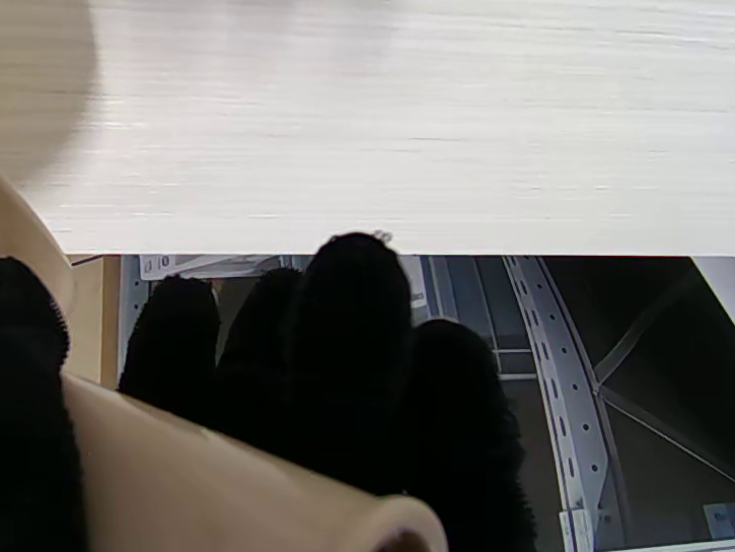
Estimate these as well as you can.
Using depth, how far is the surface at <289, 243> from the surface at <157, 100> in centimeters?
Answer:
13.9 cm
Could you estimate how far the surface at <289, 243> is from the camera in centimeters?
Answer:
33.1 cm
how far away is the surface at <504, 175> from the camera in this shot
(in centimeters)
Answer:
30.3 cm
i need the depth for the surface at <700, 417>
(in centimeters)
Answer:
51.9 cm
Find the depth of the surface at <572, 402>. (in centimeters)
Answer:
49.4 cm
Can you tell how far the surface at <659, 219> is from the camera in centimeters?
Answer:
38.1 cm
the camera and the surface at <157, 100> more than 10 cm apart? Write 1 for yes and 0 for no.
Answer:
1
